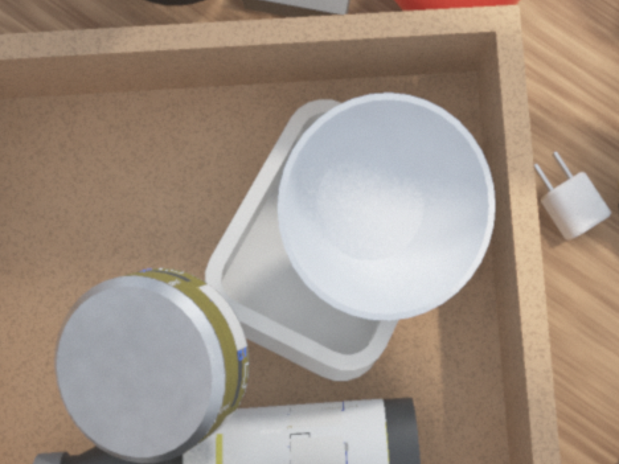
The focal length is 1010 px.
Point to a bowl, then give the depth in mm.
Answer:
(386, 206), 508 mm

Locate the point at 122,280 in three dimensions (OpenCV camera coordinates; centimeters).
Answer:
(-8.3, 2.2, 45.5)

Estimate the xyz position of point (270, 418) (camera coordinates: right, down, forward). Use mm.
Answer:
(-19, 91, 498)

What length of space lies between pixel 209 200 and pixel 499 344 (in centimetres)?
17.6

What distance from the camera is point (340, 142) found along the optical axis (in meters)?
0.494

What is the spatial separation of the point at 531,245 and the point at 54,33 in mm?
251

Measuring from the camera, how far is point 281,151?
20.52 inches

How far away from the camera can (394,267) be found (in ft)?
1.661

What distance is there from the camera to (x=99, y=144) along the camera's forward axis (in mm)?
563

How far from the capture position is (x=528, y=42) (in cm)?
56.5

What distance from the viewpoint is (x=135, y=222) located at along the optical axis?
0.558m

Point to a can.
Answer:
[151,364]

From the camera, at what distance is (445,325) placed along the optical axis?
0.545 metres

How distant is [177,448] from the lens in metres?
0.452
